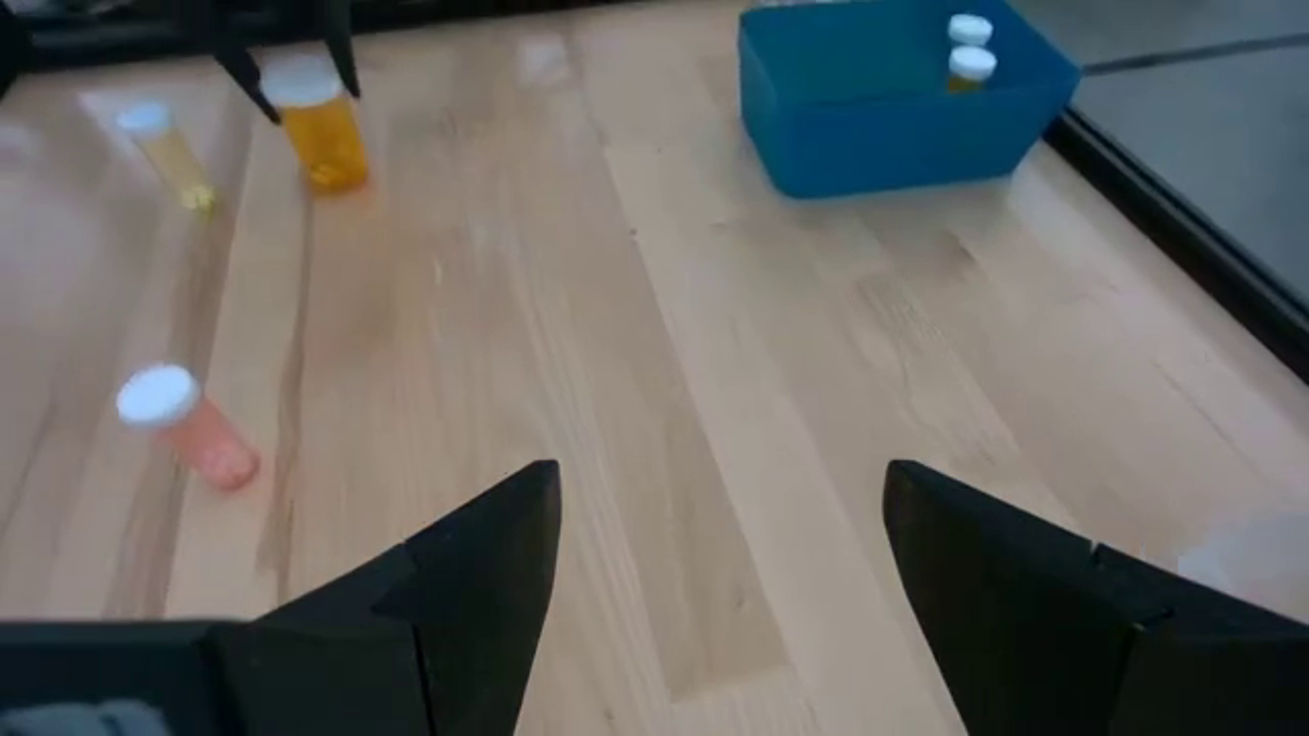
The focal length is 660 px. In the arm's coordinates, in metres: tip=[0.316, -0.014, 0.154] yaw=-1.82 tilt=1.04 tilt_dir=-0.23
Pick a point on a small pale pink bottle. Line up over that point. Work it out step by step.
Small pale pink bottle: pixel (166, 407)
Spot straight below the gripper: (696, 710)
Error right in the image ≈ -0.199 m
Error up in the image ≈ 0.091 m
Image right, in the arm's axes = (cos(yaw), sin(yaw)) = (cos(-1.82), sin(-1.82)) = (-0.247, -0.969)
Image up, in the arm's axes = (-sin(yaw), cos(yaw)) = (0.969, -0.247)
Move = error right × image right + error up × image up = -0.199 × (-0.247, -0.969) + 0.091 × (0.969, -0.247) = (0.137, 0.170) m
Target = tip + move = (0.316, -0.014) + (0.137, 0.170) = (0.453, 0.156) m
Distance to move = √(0.137² + 0.170²) = 0.218 m
Lined up before moving (within 0.02 m)? 0.218 ≥ 0.02, so no
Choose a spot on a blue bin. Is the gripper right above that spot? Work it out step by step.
Blue bin: pixel (862, 125)
Spot straight below the gripper: (696, 710)
Error right in the image ≈ 0.103 m
Error up in the image ≈ 0.290 m
Image right, in the arm's axes = (cos(yaw), sin(yaw)) = (cos(-1.82), sin(-1.82)) = (-0.247, -0.969)
Image up, in the arm's axes = (-sin(yaw), cos(yaw)) = (0.969, -0.247)
Move = error right × image right + error up × image up = 0.103 × (-0.247, -0.969) + 0.290 × (0.969, -0.247) = (0.256, -0.171) m
Target = tip + move = (0.316, -0.014) + (0.256, -0.171) = (0.572, -0.185) m
Distance to move = √(0.256² + (-0.171)²) = 0.308 m
Lined up (within 0.02 m)? 0.308 ≥ 0.02, so no
